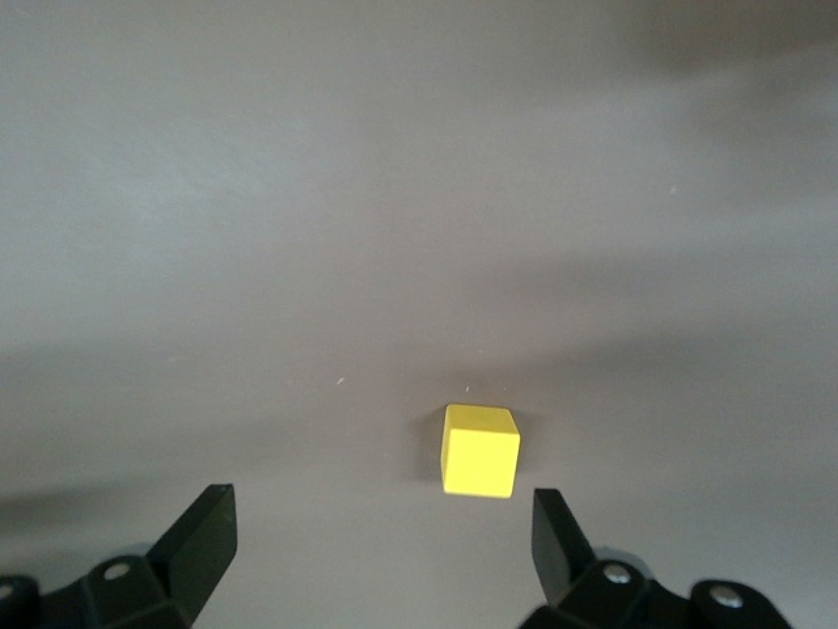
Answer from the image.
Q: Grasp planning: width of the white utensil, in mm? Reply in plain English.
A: This photo doesn't show any white utensil.
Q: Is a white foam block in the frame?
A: Nope
